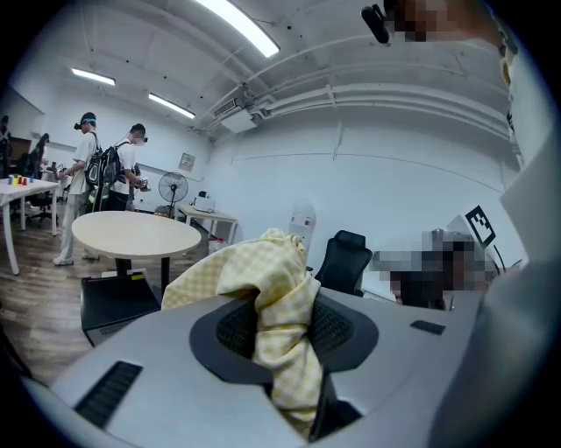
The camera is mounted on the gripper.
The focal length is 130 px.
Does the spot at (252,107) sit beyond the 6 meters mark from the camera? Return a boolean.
False
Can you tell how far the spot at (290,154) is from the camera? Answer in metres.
It's 2.46 meters away.
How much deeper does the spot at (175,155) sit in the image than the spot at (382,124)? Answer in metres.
Looks like 2.29 meters.
